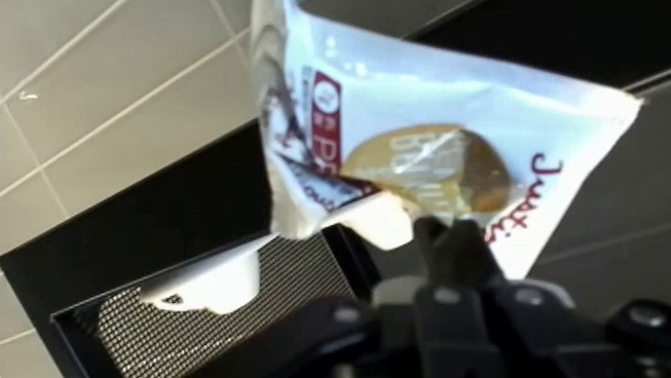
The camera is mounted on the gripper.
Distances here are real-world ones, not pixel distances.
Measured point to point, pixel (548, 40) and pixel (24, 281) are 36 cm apart.
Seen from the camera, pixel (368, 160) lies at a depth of 15 cm.
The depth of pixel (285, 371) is 10 cm.
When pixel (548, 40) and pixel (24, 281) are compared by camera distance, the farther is pixel (24, 281).
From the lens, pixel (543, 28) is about 24 cm away.
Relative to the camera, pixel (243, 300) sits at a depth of 50 cm.
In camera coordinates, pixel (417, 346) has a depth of 11 cm.
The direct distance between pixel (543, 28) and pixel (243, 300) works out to 32 cm.
